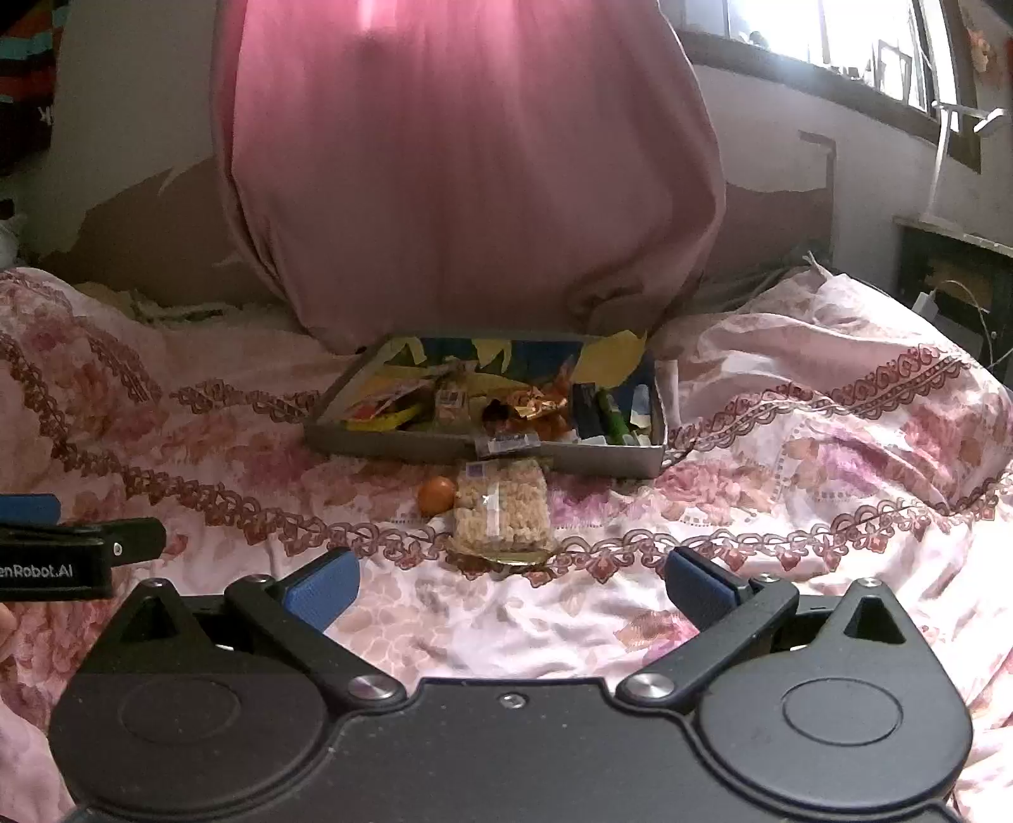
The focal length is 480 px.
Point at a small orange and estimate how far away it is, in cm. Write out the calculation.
Position in the image: (437, 494)
Edges: (436, 475), (436, 516)
Apparent span = 516 − 475 = 41 px
Physical span ≈ 3.4 cm
Depth = focal length × physical span ÷ apparent span = 480 × 3.4 ÷ 41 = 39.8 cm
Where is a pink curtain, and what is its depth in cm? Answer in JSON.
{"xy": [468, 170], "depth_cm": 66.0}
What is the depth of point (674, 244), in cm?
62.2
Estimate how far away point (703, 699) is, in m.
0.053
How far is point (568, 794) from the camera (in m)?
0.039
